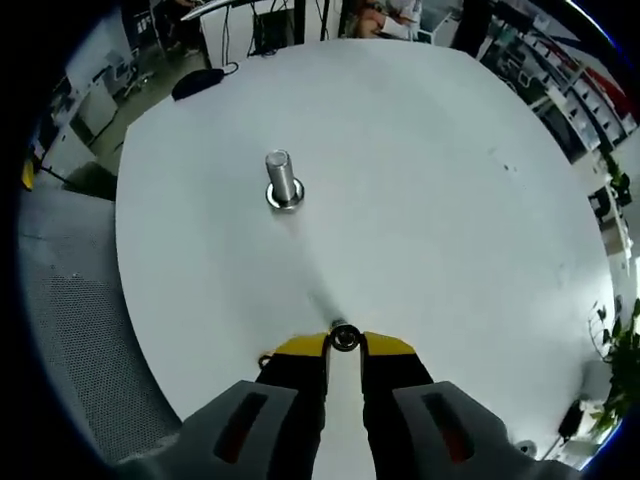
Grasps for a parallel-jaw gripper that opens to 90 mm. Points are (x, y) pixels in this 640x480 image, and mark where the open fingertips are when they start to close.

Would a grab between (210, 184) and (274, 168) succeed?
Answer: No

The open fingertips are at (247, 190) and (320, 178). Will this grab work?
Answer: Yes

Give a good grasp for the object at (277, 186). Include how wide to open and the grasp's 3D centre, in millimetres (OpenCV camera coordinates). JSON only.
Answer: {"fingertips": [[259, 187], [306, 176]], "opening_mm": 41, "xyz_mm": [-42, -50, 168]}

